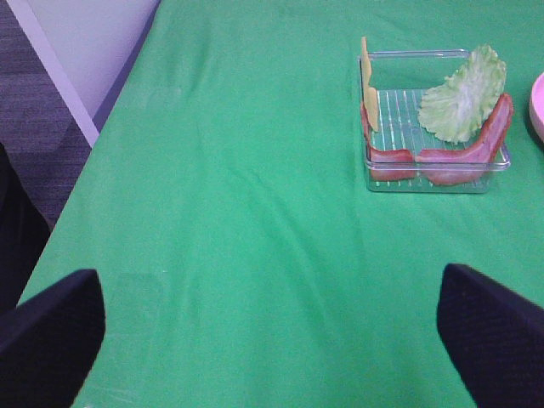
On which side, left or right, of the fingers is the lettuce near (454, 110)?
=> Compared with the jaws, the lettuce near (454, 110) is off to the right.
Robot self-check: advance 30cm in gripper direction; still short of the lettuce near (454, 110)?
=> Yes.
